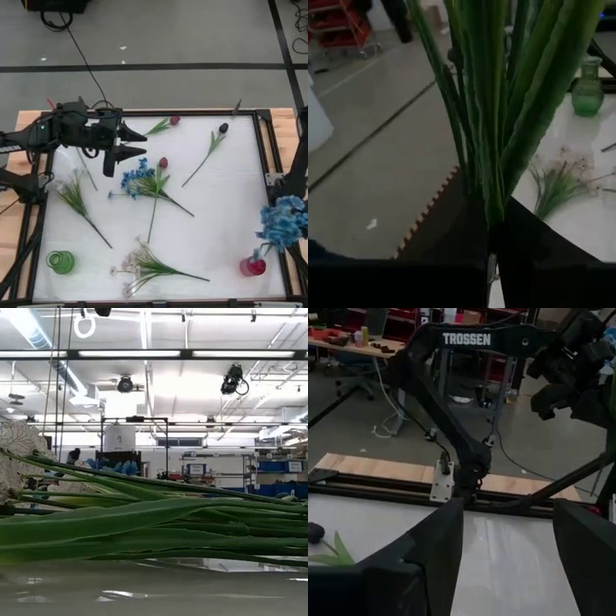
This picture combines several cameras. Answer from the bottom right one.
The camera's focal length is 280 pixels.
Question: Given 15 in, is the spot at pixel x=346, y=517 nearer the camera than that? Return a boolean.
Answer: False

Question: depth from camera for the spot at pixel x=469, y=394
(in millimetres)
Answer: 3201 mm

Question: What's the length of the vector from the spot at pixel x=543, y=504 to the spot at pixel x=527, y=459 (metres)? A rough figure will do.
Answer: 2.14 m

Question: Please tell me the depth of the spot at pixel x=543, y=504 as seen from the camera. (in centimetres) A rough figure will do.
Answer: 73 cm

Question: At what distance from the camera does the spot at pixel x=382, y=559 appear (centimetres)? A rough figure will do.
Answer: 6 cm

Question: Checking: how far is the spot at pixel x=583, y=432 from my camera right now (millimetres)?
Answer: 3710 mm

